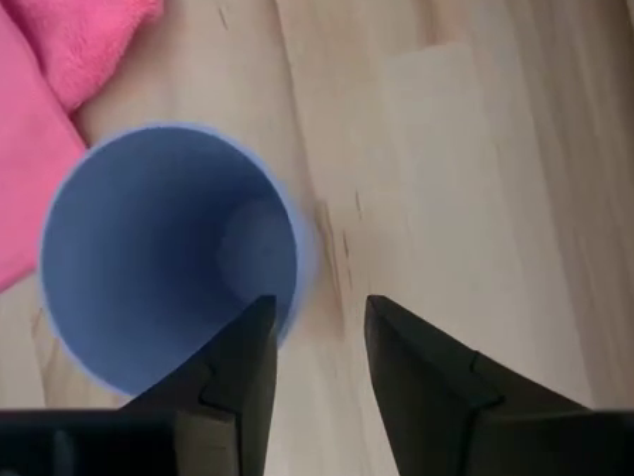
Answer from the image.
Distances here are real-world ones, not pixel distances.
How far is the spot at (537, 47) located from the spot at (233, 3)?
Approximately 160 mm
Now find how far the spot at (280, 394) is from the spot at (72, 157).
Approximately 177 mm
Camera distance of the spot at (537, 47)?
Approximately 231 mm
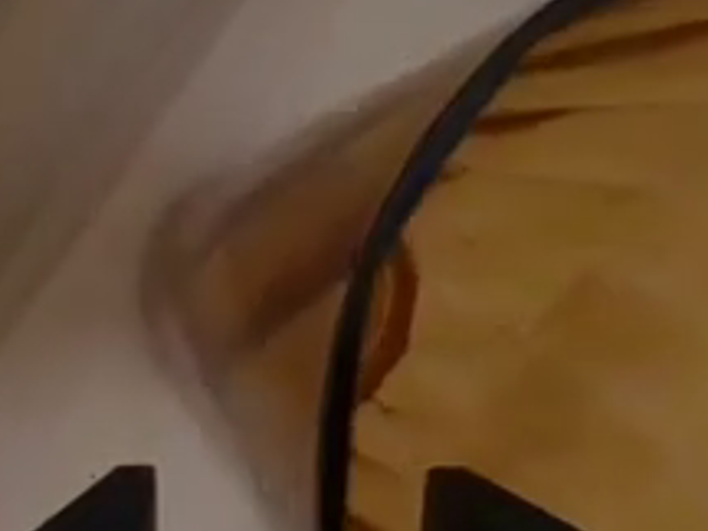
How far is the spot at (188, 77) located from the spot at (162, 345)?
Approximately 60 mm
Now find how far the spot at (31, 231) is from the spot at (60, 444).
Approximately 48 mm
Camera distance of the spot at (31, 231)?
Approximately 225 mm
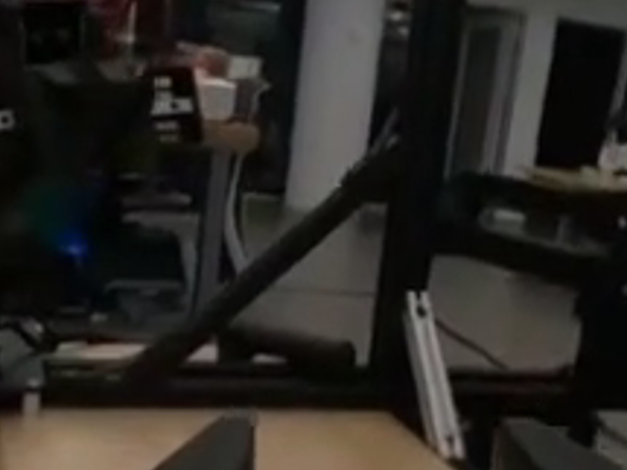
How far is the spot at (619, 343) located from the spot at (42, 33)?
Approximately 613 mm
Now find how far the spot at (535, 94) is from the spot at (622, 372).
Approximately 4393 mm
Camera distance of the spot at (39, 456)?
Approximately 611 mm
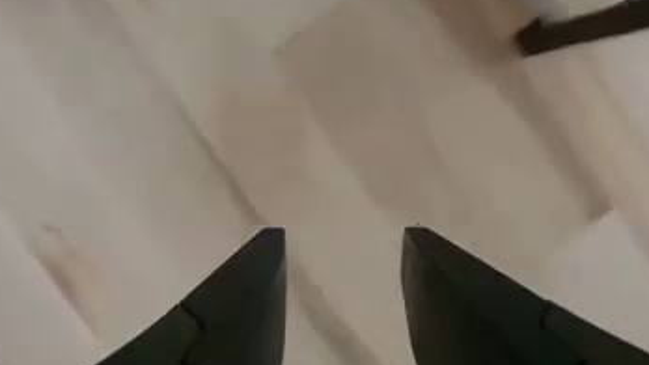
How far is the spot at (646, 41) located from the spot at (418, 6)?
Approximately 111 mm
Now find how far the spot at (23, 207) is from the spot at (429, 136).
Approximately 187 mm
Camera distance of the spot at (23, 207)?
Approximately 265 mm
